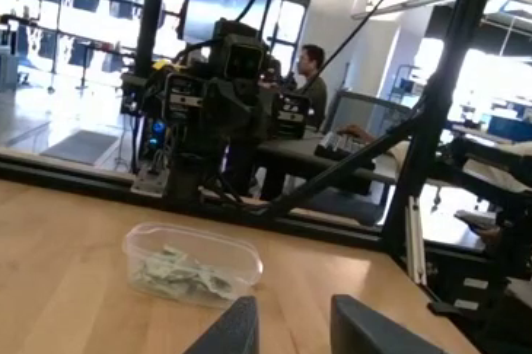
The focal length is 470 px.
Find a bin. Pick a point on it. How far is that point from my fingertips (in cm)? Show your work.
Where the fingertips would meet: at (291, 310), depth: about 11.0 cm
Bin: at (239, 260), depth: about 54.2 cm
Forward = object depth - fingertip depth = 54.2 - 11.0 = 43.2 cm
Right of the fingertips: about -1.9 cm
Down from the fingertips: about 1.7 cm
Straight-line distance = sqrt(forward^2 + right^2 + down^2) = sqrt(43.2^2 + (-1.9)^2 + 1.7^2) = 43.3 cm
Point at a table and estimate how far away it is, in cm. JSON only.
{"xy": [346, 311], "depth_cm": 9.6}
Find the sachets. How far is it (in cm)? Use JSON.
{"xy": [174, 268], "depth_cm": 47.9}
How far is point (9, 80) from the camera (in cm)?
477.8
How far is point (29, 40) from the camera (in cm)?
463.9
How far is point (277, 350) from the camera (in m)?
0.439
